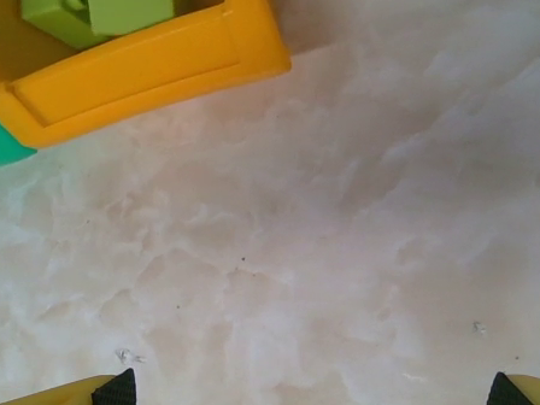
Should the orange bin seen at (51, 93) go left or right if it is to be horizontally centred in this photo? Answer: right
Would a rightward motion of the gripper carry it toward the light green lego seen at (127, 4)? Yes or no? Answer: no
Direction in the image for moving the orange bin seen at (51, 93) to the light green lego seen at (127, 4)? Answer up or down. Answer: up
